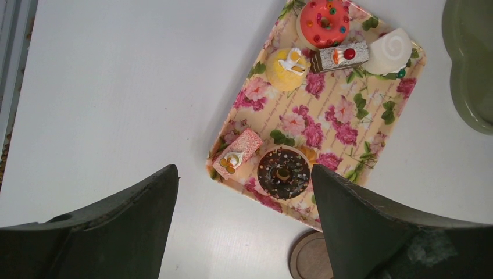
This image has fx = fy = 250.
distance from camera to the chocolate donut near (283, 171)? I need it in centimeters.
About 30.8cm.

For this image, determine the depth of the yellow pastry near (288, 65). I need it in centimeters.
About 30.4cm.

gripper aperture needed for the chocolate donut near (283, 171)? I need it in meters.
About 0.064m.

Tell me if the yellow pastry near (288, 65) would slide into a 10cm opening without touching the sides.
Yes.

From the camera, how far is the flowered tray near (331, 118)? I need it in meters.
About 0.347m.

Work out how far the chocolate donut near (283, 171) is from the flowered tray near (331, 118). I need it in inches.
About 4.2in.

